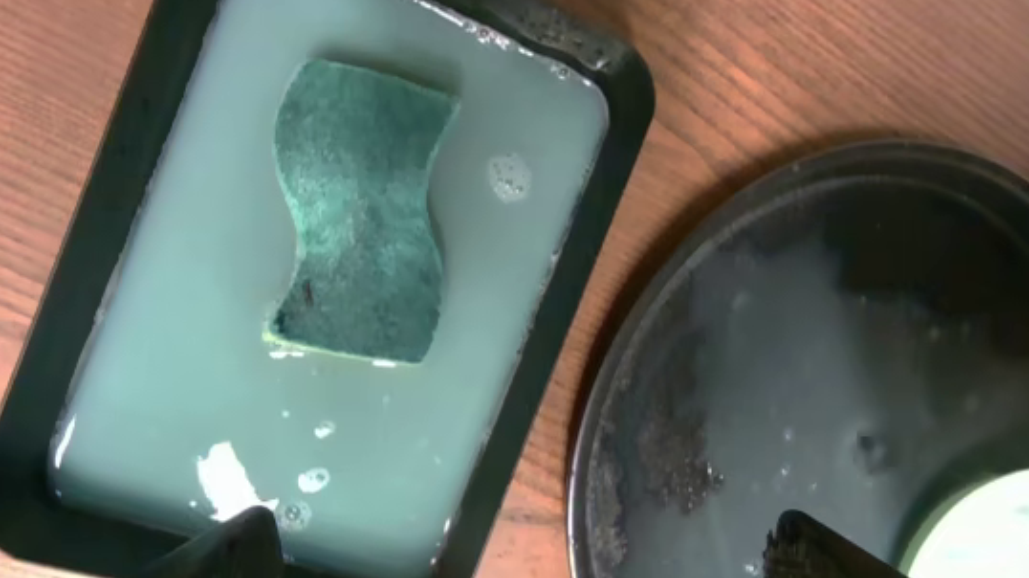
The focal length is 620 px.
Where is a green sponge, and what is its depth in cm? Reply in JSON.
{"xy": [364, 213], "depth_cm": 24.9}
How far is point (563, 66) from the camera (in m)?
0.281
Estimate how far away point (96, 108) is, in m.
0.246
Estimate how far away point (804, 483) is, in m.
0.343
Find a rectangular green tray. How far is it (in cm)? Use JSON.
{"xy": [159, 362], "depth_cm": 25.8}
